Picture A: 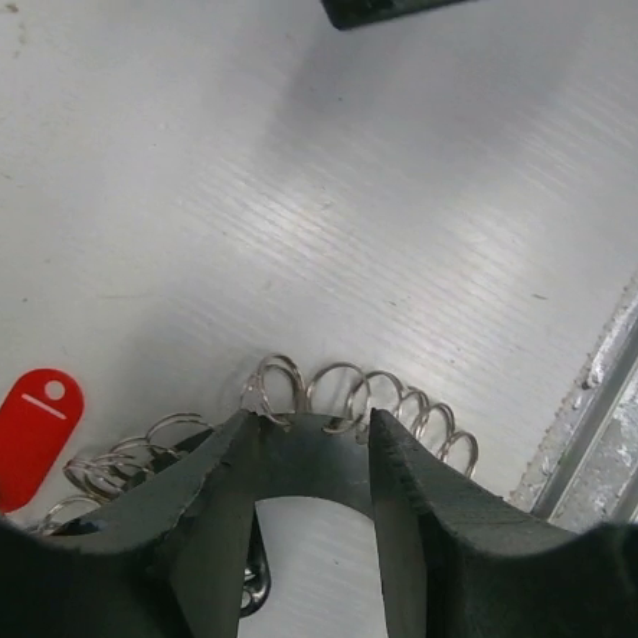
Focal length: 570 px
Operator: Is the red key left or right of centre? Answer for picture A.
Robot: left
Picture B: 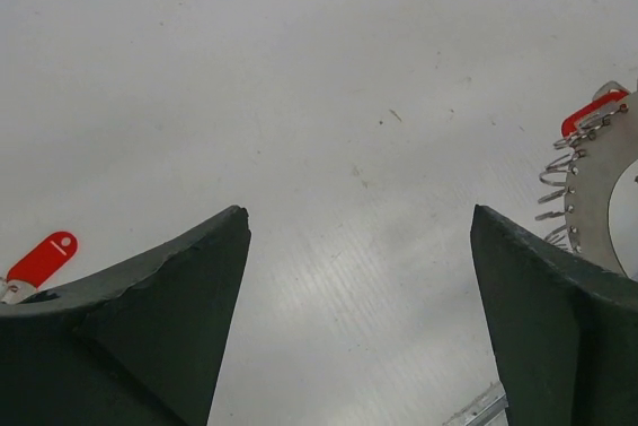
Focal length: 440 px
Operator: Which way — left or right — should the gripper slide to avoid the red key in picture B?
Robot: right
